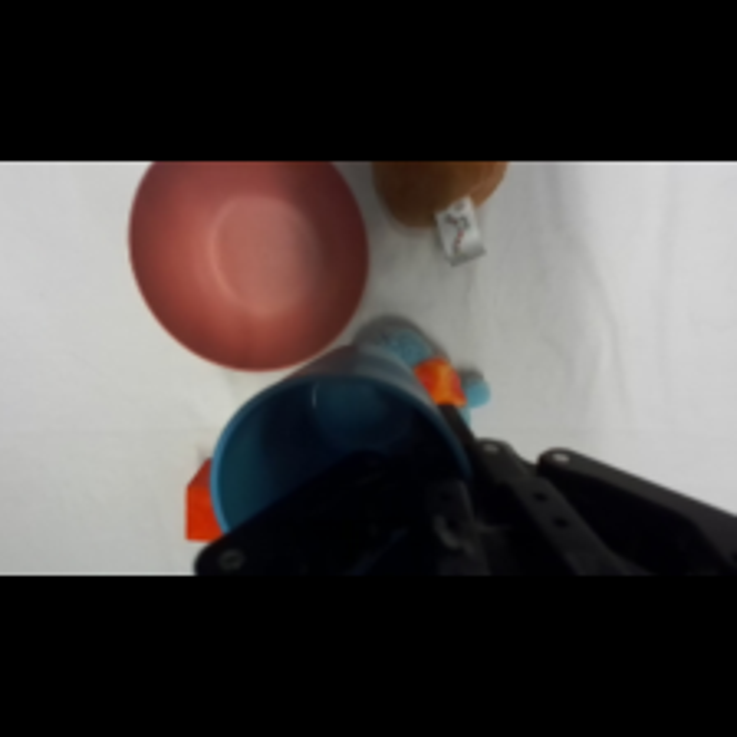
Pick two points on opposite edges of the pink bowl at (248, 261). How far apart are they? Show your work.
Actual size ≈ 17.2 cm
Edge pixels: (133, 266), (366, 266)
Apparent size = 366 - 133 = 233 px
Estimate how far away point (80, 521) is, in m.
0.41
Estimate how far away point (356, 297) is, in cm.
29.9
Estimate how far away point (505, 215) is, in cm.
33.8
